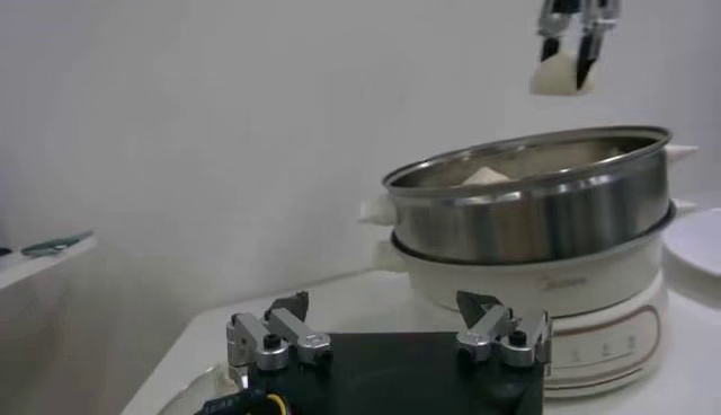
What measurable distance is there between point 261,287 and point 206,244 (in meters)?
0.141

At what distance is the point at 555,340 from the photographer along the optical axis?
12.70 inches

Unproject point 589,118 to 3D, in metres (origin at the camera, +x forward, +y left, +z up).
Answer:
(0.733, -0.451, 0.184)

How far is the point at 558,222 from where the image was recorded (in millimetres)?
296

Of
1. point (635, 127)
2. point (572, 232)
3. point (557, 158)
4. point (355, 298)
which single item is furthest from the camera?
point (355, 298)

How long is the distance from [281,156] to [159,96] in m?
0.247

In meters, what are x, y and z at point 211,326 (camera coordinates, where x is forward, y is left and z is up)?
(0.677, 0.281, -0.211)

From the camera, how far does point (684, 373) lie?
1.158 feet

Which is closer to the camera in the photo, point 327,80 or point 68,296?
point 327,80

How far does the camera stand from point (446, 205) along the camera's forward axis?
1.096 feet

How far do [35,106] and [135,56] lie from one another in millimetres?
210

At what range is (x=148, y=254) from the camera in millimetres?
745

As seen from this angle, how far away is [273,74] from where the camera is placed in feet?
2.244

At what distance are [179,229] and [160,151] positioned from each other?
155mm

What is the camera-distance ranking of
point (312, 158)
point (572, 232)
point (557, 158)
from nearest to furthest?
1. point (572, 232)
2. point (557, 158)
3. point (312, 158)

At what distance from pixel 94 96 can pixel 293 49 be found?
14.93 inches

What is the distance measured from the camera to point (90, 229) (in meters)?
0.728

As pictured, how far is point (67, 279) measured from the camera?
2.452ft

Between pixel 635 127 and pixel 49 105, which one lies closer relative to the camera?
pixel 635 127

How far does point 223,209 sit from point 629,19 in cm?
86.1

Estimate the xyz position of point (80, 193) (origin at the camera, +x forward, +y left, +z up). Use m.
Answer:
(0.712, 0.552, 0.034)

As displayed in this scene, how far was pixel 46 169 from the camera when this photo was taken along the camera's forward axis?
700 mm

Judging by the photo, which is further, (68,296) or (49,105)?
(68,296)
